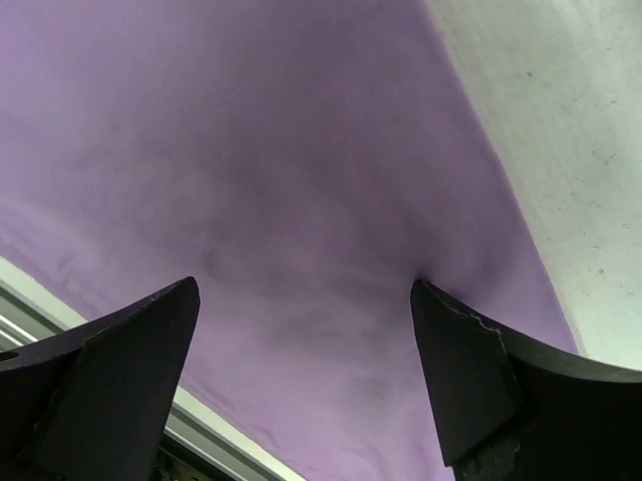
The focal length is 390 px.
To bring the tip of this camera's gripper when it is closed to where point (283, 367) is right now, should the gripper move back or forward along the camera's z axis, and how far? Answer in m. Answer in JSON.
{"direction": "forward", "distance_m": 0.049}

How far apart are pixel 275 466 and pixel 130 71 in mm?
270

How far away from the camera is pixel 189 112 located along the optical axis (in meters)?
0.12

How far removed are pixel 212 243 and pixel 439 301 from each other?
89 mm

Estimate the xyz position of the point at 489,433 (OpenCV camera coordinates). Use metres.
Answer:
(0.037, 0.041, 0.086)

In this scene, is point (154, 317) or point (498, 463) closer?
point (498, 463)

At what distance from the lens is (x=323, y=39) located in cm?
9.8

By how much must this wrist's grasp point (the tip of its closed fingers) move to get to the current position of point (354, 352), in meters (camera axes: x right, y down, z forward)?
(0.022, 0.032, 0.030)

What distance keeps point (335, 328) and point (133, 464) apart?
0.09 meters

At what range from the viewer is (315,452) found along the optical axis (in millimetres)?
245

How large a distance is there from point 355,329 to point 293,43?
0.375 feet

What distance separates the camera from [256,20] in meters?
0.10

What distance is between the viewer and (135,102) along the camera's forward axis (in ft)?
0.41

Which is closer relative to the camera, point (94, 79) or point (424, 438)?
point (94, 79)

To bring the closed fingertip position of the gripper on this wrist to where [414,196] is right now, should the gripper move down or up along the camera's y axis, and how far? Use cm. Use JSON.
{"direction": "up", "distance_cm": 3.2}

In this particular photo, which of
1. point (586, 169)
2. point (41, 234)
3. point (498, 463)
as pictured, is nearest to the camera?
point (498, 463)

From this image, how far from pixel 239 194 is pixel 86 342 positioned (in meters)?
0.07

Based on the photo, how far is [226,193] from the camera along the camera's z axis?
13.9 centimetres

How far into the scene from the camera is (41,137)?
140mm

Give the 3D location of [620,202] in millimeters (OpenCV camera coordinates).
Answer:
(87, -13, 112)

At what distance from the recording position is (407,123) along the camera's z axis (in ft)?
0.36

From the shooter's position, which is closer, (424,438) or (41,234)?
(41,234)

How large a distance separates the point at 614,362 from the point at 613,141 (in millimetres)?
93

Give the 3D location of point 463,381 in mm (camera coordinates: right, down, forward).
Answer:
(37, 35, 101)

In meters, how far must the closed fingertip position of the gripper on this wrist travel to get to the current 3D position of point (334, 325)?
0.03

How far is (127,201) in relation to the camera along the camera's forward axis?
152mm

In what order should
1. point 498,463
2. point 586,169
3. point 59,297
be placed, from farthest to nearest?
point 59,297 → point 586,169 → point 498,463
